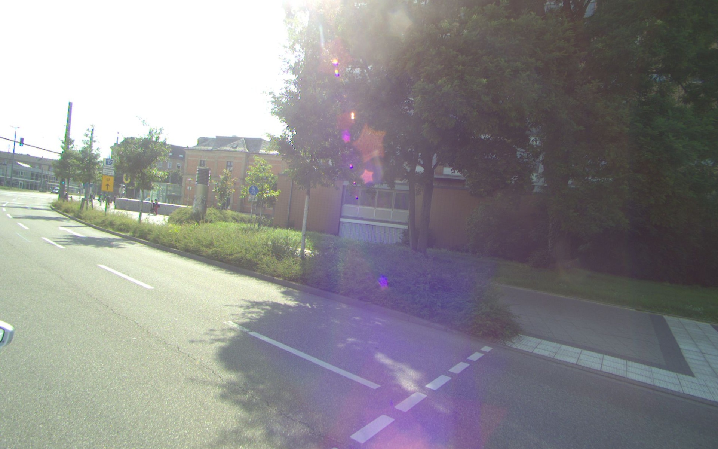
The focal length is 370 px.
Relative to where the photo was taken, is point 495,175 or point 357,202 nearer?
point 495,175

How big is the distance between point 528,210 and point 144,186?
76.7 ft

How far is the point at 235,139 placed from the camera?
65.5 m

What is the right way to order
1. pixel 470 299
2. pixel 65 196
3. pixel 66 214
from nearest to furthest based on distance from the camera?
pixel 470 299 < pixel 66 214 < pixel 65 196

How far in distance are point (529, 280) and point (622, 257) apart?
1119cm

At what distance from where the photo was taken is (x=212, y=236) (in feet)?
40.3

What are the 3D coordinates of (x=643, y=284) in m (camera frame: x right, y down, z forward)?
(11.87, 2.03, 15.52)

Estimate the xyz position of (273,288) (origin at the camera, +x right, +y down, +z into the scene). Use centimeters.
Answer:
(-202, 120, 861)

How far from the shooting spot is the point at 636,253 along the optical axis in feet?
58.8

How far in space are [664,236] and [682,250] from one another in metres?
0.94

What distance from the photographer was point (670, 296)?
12268 millimetres

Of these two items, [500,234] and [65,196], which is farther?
[65,196]

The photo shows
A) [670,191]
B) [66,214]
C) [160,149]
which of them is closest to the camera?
[670,191]

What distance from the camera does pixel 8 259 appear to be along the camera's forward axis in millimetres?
7907

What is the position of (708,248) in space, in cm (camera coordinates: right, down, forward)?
(1633, 63, 1732)

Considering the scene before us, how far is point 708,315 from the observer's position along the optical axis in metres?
9.80

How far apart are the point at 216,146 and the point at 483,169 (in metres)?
61.0

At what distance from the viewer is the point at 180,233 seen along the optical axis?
42.1ft

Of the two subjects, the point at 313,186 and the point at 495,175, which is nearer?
the point at 313,186

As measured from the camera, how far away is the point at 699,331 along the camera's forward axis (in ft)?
26.8

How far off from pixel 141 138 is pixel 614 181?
742 inches

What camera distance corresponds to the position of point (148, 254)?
1161 centimetres

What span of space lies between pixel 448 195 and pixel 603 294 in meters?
17.0
